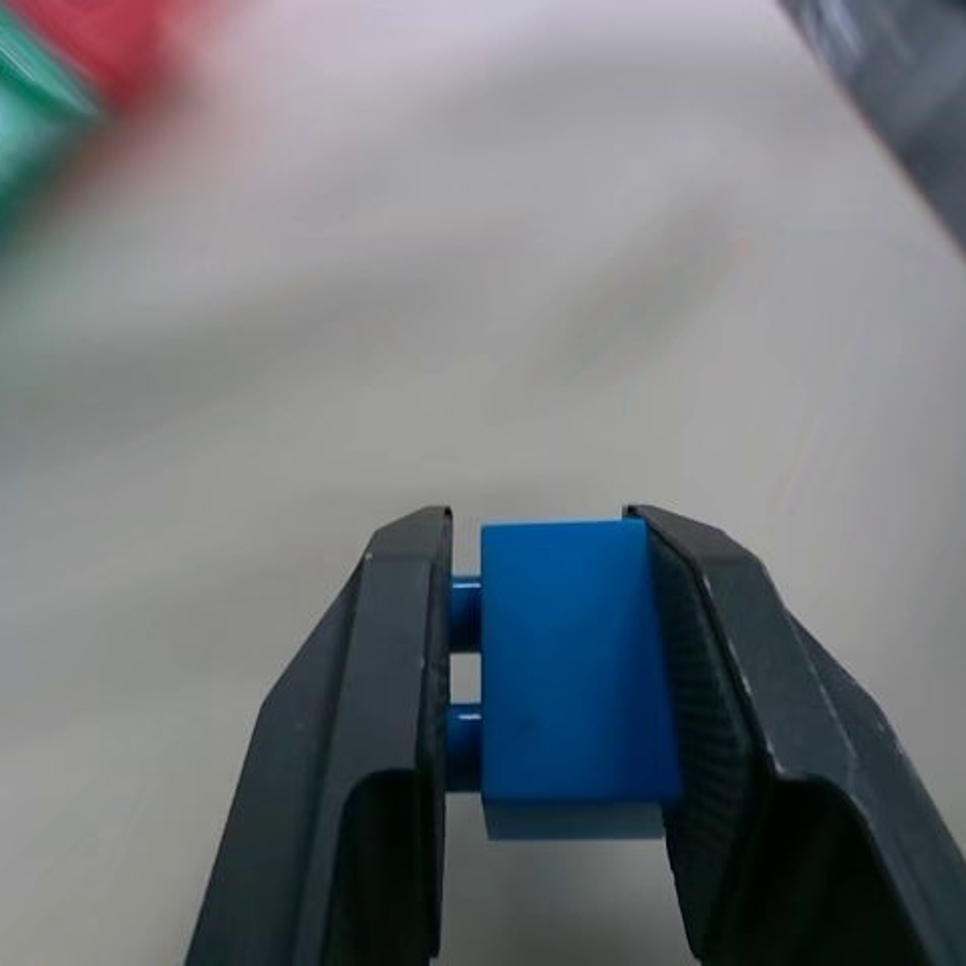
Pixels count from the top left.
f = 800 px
Query: Would the small blue block at (580, 739) make it through a 5 cm-wide passage? True or false?
Result: True.
Query: What's the overall length of the small blue block at (580, 739)? Report lengths in centimetres.
Result: 3.2 cm.
Query: Report the depth value at the small blue block at (580, 739). Report lengths in centimetres.
Result: 7.6 cm.
